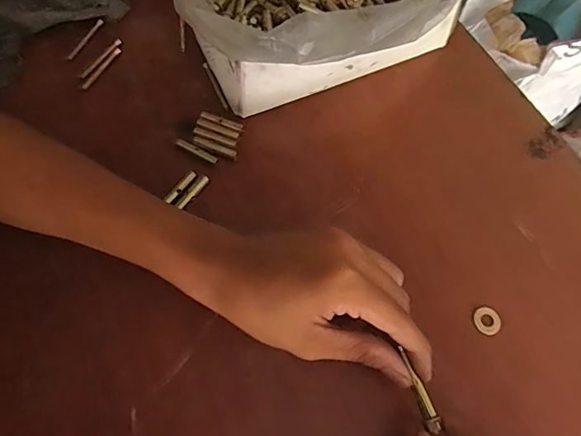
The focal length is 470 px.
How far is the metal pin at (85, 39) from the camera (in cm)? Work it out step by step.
Edge pixels: (103, 19), (68, 60)
Real span ≈ 4.8 cm
Span in the image = √((103 - 68)² + (60 - 19)²) = 54 px
Distance = focal length × real span / span in the image = 470 × 4.8 / 54 = 41.8 cm
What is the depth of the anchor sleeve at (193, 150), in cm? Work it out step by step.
Edge pixels: (175, 140), (217, 162)
Real span ≈ 3.7 cm
Span in the image = √((217 - 175)² + (162 - 140)²) = 47 px
Distance = focal length × real span / span in the image = 470 × 3.7 / 47 = 37.0 cm
